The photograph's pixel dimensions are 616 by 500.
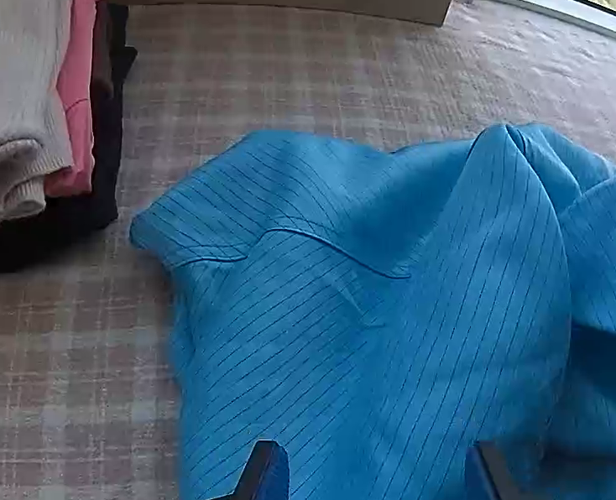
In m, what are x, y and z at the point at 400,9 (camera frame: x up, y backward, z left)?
(0.226, -0.439, -0.078)

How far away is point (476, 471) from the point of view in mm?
92

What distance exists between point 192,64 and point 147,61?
3.4cm

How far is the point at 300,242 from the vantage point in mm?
207

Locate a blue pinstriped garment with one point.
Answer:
(386, 320)

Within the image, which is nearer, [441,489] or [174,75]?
[441,489]

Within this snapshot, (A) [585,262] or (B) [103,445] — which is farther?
(B) [103,445]

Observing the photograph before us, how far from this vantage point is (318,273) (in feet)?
0.657

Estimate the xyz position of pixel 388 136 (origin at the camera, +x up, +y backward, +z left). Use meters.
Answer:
(0.076, -0.337, -0.052)

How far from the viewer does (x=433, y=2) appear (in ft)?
1.419

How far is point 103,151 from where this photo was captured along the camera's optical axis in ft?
0.868

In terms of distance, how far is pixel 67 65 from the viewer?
22.7 cm

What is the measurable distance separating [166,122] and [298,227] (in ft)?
0.506

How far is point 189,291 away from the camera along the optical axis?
21.7 centimetres

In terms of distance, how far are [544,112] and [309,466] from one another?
14.21 inches

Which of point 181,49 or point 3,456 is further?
point 181,49

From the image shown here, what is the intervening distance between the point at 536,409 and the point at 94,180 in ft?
0.745

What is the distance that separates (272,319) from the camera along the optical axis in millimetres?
191
